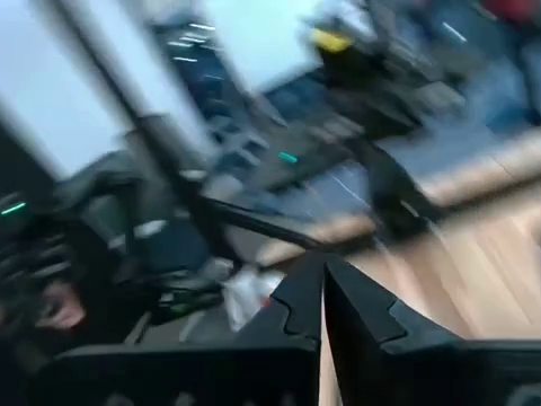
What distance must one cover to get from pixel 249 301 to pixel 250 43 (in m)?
2.928

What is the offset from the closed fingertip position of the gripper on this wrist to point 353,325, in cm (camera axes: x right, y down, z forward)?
(-0.2, 0.5, -3.8)

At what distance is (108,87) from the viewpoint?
62.7cm

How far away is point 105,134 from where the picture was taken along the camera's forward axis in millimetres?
2783

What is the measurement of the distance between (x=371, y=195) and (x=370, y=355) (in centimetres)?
65.3

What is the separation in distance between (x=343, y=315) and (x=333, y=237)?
0.788m

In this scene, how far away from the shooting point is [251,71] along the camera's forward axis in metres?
3.212

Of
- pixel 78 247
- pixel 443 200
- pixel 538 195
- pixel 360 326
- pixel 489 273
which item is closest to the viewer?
pixel 360 326

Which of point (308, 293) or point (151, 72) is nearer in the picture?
point (308, 293)

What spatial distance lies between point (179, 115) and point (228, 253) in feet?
9.704

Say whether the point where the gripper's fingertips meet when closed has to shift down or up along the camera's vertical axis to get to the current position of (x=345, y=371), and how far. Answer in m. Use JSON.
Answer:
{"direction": "down", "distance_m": 0.018}

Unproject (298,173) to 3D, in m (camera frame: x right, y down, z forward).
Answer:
(0.088, -0.093, 1.133)

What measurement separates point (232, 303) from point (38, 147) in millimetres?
2232

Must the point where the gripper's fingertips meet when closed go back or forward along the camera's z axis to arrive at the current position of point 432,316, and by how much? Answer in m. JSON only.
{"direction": "forward", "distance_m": 0.437}

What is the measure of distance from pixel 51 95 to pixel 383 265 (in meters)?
2.656

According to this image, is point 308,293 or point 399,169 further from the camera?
point 399,169

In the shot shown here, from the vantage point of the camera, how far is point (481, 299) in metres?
0.526

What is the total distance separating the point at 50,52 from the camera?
2573 mm

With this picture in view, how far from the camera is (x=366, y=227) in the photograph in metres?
0.809

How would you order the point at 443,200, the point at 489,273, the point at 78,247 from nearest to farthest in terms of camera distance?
the point at 489,273 < the point at 443,200 < the point at 78,247

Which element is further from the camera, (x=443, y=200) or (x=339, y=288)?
(x=443, y=200)

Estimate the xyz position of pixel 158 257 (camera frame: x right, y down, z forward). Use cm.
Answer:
(-56.1, 27.5, 188.1)

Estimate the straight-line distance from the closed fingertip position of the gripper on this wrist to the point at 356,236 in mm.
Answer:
708

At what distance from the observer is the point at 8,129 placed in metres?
2.231

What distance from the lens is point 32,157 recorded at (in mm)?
2272

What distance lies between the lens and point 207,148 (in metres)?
3.487

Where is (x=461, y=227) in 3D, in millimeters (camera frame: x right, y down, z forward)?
(366, 46, 675)
